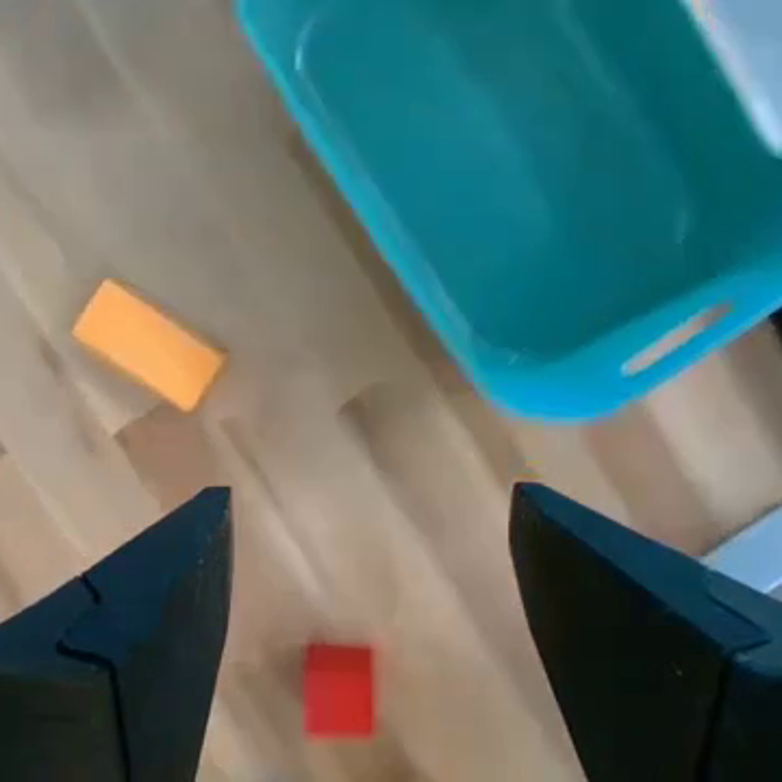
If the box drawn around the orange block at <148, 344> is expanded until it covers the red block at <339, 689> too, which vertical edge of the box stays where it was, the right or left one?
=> left
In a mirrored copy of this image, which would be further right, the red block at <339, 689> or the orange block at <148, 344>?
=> the orange block
